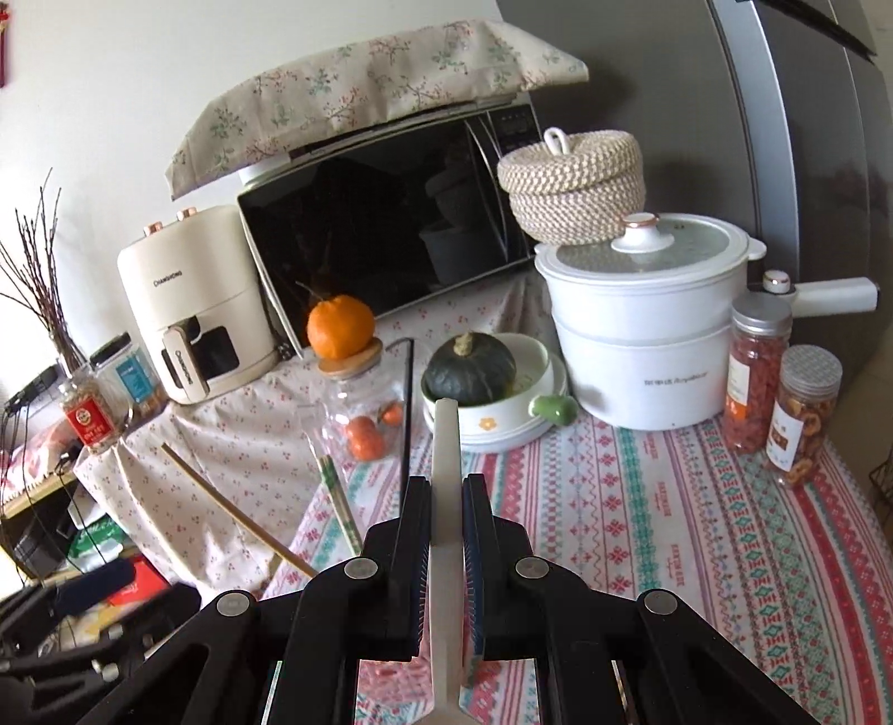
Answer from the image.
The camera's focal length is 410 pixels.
Which side of the image has the wooden chopstick at <283, 550> in it, right or left? Answer in JSON.
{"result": "left"}
Would a camera move just long enough to touch the wooden chopstick at <283, 550> be too short to touch the dark green squash at <473, 368>? Answer in JSON.
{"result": "yes"}
If someone meant to list the dark green squash at <473, 368> and the wooden chopstick at <283, 550> from right to left but mistakenly went left to right, which would they name first, the wooden chopstick at <283, 550> or the dark green squash at <473, 368>? Answer in JSON.
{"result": "the wooden chopstick"}
